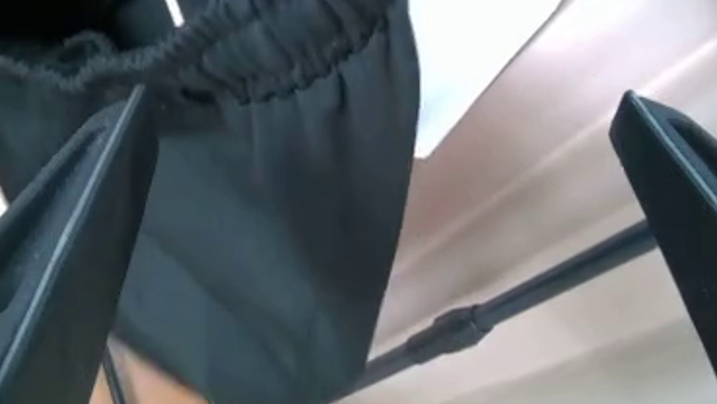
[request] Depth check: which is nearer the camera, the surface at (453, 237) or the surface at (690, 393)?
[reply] surface at (690, 393)
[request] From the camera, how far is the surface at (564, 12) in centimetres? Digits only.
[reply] 62.8
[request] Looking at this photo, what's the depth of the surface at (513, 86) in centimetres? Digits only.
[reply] 70.2
